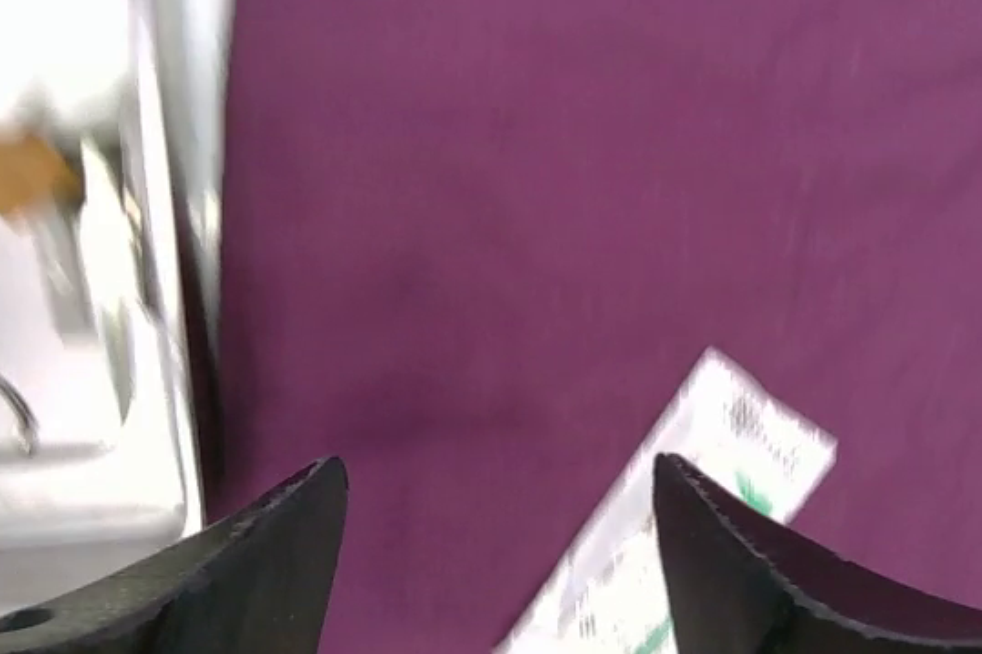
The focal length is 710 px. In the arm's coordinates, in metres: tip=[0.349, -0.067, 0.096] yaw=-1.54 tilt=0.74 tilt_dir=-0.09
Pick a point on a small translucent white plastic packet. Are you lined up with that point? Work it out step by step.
Small translucent white plastic packet: pixel (591, 649)
Spot straight below the gripper: (482, 396)
Offset right in the picture ≈ 0.035 m
Offset up in the picture ≈ -0.088 m
Picture right, in the arm's axes = (cos(yaw), sin(yaw)) = (cos(-1.54), sin(-1.54)) = (0.031, -1.000)
Picture up, in the arm's axes = (-sin(yaw), cos(yaw)) = (1.000, 0.031)
Move = offset right · picture right + offset up · picture up = 0.035 · (0.031, -1.000) + (-0.088) · (1.000, 0.031) = (-0.087, -0.038) m
New position = tip + move = (0.349, -0.067) + (-0.087, -0.038) = (0.262, -0.105) m
Distance to move = √((-0.087)² + (-0.038)²) = 0.095 m
Lined up (within 0.02 m)? 0.095 ≥ 0.02, so no
